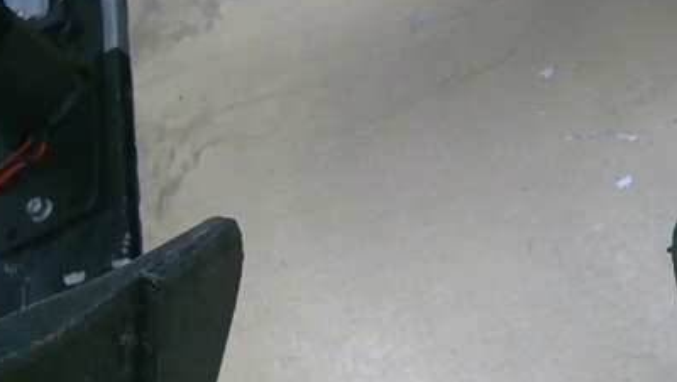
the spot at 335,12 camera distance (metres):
0.425
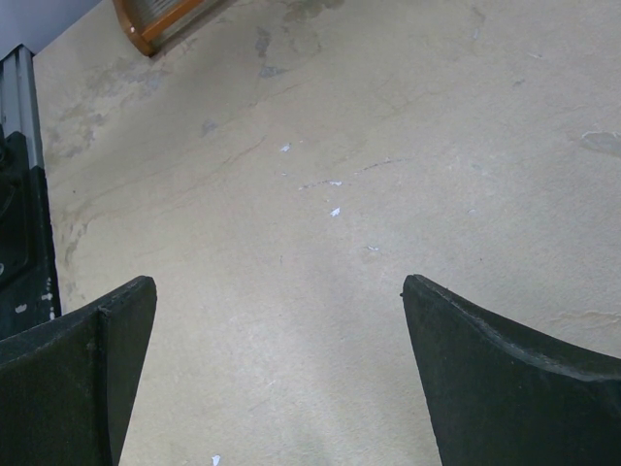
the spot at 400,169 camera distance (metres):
0.272
